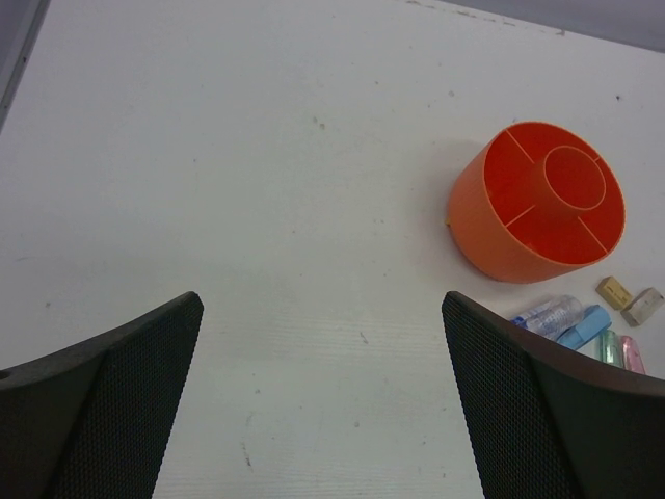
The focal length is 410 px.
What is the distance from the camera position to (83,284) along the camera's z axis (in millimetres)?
352

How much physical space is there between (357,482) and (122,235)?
30.5 centimetres

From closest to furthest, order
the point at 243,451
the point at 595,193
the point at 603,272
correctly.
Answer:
1. the point at 243,451
2. the point at 595,193
3. the point at 603,272

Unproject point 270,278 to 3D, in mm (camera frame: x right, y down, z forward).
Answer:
(-65, 24, 387)

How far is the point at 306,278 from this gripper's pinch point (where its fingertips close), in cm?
24.7

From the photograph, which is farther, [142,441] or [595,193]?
[595,193]

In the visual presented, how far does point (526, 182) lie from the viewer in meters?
0.366

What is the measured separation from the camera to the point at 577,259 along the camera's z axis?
1.242 feet

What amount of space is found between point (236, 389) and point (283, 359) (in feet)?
0.155

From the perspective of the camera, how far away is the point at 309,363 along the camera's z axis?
0.368 m

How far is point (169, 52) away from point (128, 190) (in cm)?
17.4

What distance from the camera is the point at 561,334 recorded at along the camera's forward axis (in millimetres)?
422

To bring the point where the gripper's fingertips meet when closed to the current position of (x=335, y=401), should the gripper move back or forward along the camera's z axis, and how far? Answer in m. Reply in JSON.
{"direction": "forward", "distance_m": 0.214}

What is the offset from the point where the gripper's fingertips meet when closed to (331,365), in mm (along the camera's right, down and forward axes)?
(2, 79, 224)

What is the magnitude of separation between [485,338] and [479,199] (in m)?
0.278

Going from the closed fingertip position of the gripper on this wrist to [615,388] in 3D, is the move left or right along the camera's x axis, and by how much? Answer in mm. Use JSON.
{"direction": "right", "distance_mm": 52}

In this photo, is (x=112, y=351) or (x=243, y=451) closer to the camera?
(x=112, y=351)

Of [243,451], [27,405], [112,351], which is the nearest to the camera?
[27,405]

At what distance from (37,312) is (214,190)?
0.184 meters

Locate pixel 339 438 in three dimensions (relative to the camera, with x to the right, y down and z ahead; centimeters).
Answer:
(0.0, 16.2, 35.3)

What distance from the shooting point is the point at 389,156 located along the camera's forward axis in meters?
0.459

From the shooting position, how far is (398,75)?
502 mm

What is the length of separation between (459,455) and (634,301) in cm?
27.7

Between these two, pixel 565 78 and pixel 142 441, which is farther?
pixel 565 78

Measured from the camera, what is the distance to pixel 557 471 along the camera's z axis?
0.246 feet

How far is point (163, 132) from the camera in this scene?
1.356ft

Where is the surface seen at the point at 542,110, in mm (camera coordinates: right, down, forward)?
(271, -188, 533)
